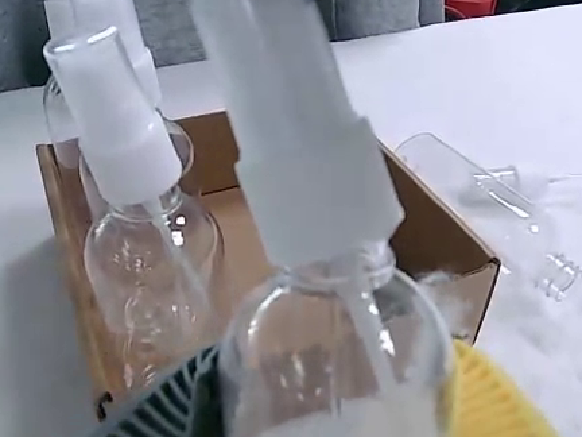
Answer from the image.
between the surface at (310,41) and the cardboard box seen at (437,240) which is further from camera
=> cardboard box seen at (437,240)
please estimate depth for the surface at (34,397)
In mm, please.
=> 282
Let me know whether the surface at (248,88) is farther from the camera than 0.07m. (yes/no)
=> yes
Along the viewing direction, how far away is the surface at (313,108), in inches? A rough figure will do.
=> 5
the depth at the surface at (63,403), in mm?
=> 279
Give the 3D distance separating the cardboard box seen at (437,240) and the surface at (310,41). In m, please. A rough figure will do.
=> 0.20
